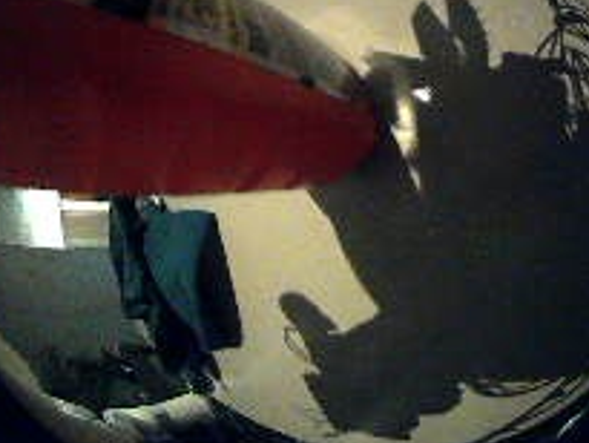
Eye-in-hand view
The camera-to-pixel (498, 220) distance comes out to 64 millimetres.
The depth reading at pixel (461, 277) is 78 millimetres.
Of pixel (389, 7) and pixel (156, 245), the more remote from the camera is pixel (156, 245).
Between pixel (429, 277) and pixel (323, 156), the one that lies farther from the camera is pixel (429, 277).
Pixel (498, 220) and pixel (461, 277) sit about 28 millimetres from each other.
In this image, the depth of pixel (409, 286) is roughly 94 millimetres.
